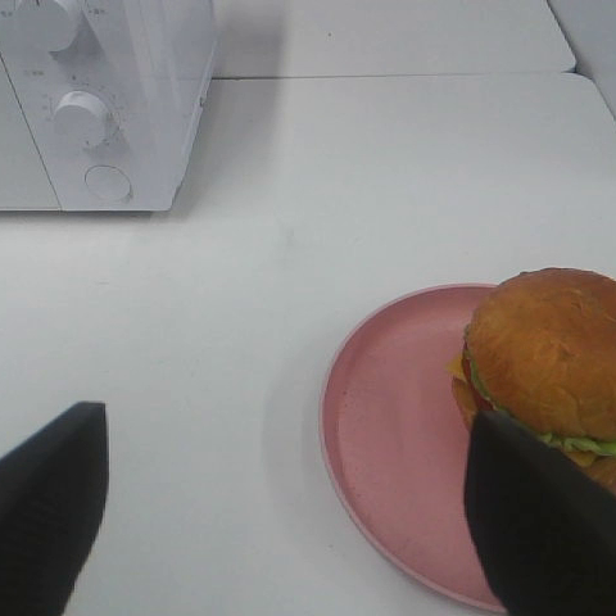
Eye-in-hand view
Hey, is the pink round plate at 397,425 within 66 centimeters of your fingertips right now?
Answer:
Yes
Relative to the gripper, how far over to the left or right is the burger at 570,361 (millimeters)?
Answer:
134 millimeters right
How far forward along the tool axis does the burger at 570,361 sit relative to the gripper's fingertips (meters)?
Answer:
0.168 meters
